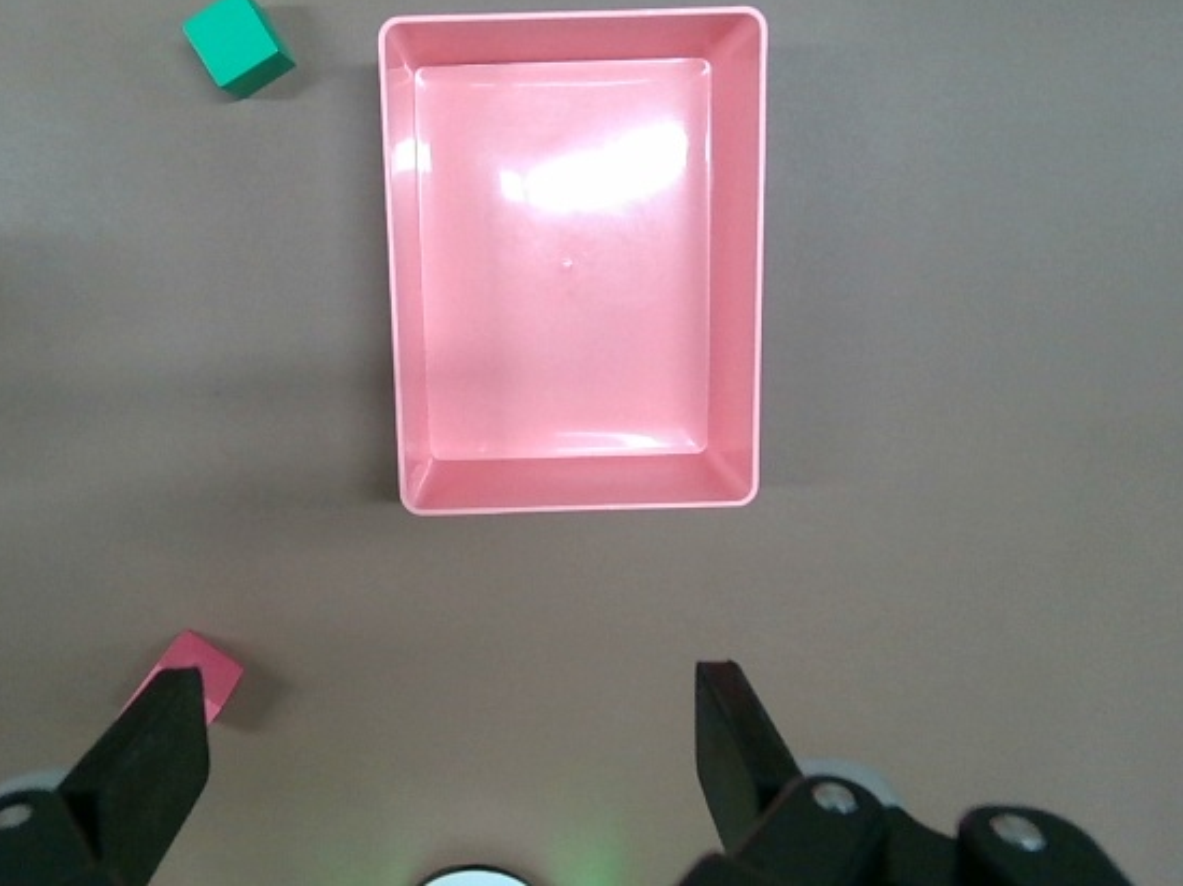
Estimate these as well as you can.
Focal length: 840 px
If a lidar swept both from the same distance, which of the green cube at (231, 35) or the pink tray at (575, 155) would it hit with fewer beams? the green cube
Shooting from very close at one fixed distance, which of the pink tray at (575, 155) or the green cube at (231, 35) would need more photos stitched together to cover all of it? the pink tray
